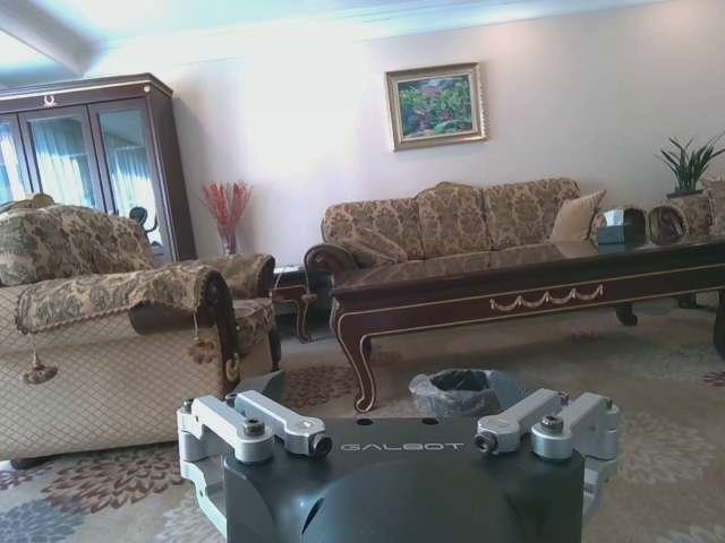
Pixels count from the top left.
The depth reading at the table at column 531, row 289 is 1.75 meters.
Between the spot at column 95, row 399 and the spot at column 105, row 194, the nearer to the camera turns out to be the spot at column 95, row 399.
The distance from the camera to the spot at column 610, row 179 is 3.80 meters.
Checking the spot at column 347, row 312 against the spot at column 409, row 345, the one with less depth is the spot at column 347, row 312.
